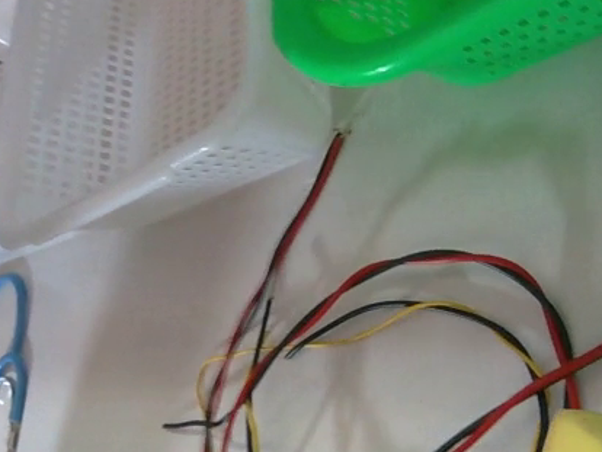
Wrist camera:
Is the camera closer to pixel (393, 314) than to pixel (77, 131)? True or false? True
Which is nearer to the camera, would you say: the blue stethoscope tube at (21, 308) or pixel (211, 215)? Pixel (211, 215)
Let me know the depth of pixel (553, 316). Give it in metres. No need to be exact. 0.24 m
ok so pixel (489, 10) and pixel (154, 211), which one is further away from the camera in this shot Pixel (154, 211)
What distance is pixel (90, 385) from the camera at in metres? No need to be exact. 0.45 m
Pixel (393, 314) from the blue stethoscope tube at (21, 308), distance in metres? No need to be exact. 0.42 m
